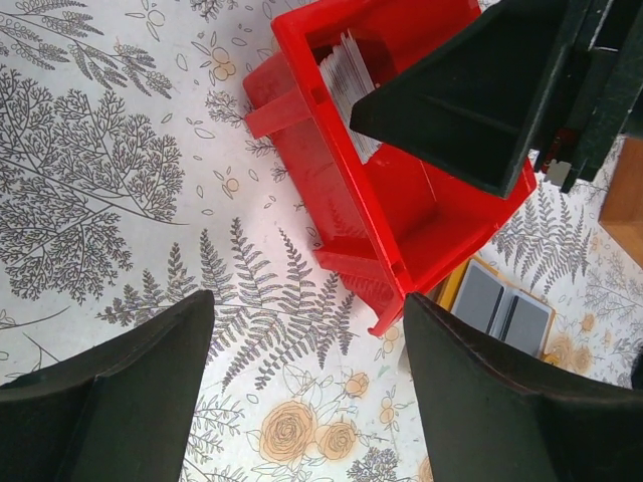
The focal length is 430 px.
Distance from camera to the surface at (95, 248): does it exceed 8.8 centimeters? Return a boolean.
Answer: True
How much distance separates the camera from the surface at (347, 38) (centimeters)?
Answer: 22 centimeters.
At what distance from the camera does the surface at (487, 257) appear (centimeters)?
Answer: 36 centimeters.
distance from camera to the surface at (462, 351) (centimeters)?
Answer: 9 centimeters.
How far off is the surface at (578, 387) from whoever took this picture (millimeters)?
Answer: 70 millimeters.
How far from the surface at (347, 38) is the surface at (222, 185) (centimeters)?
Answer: 10 centimeters.
